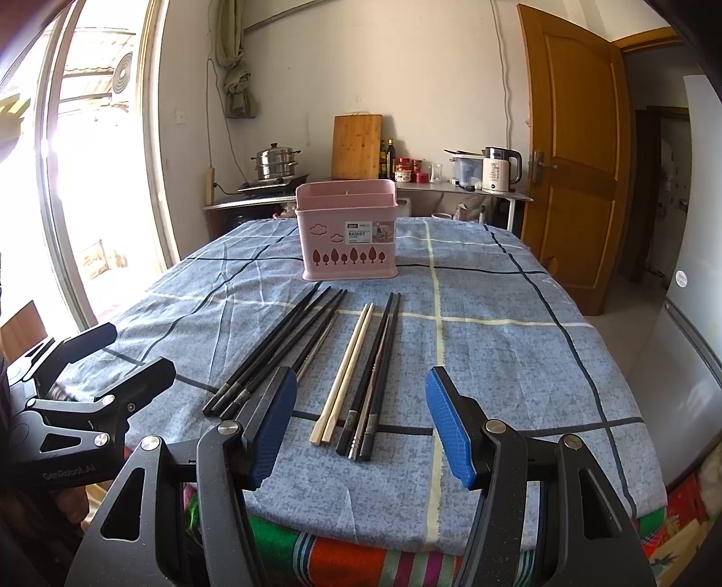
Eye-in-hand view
Between the surface at (284, 504) and the surface at (242, 96), the object deeper in the scene is the surface at (242, 96).
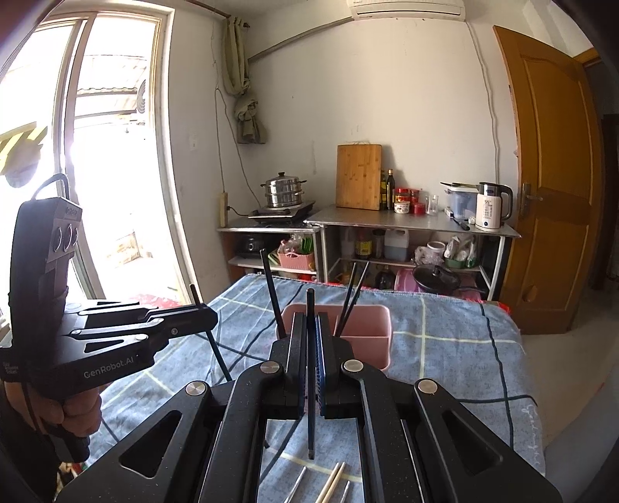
Between the surface at (356, 145) and the surface at (389, 308), the object deeper in the scene is the surface at (356, 145).
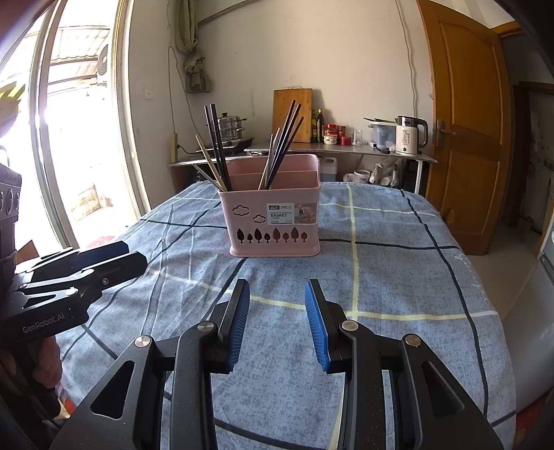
Between the surface at (260, 218) and the surface at (395, 115), the object deeper in the scene is the surface at (395, 115).
